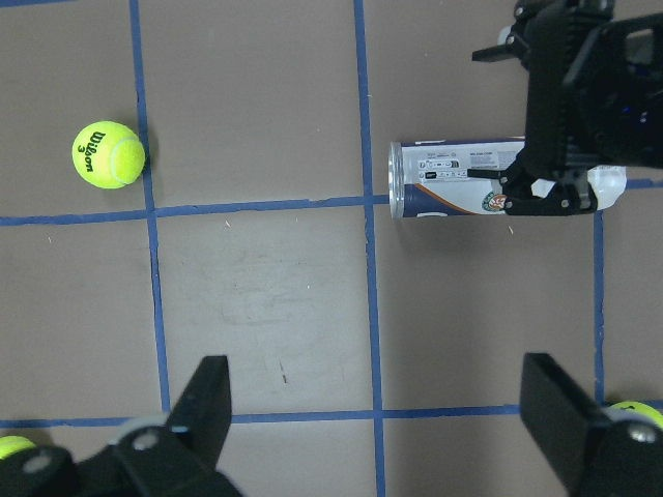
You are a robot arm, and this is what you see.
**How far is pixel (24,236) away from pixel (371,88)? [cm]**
approximately 41.7 cm

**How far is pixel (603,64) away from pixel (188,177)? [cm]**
approximately 40.7 cm

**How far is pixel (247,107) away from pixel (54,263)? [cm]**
approximately 27.6 cm

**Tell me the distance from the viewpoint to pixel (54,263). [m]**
approximately 0.533 m

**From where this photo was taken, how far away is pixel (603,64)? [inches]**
approximately 9.8 in

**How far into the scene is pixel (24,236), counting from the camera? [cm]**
approximately 53.3 cm

